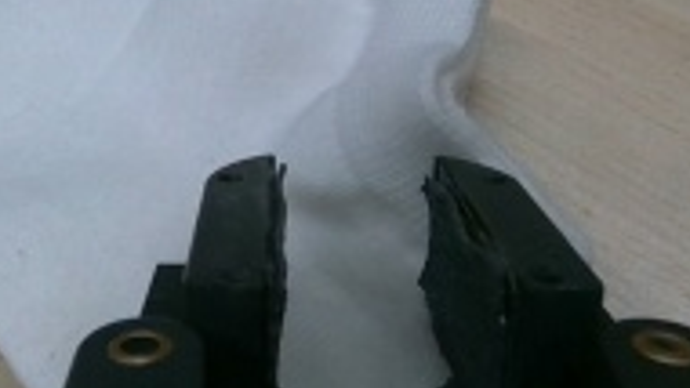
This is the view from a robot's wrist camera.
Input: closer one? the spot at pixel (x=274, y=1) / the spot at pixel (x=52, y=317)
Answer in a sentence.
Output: The spot at pixel (x=52, y=317) is the nearer one.
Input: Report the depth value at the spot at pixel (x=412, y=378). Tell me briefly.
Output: About 9.6 centimeters from the camera.
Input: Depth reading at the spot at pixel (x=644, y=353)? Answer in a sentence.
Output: I'd estimate 6.9 centimeters.
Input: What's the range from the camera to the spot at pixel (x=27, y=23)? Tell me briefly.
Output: 13.9 centimeters from the camera.
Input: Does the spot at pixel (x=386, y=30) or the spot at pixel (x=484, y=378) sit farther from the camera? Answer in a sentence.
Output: The spot at pixel (x=386, y=30) is further away.
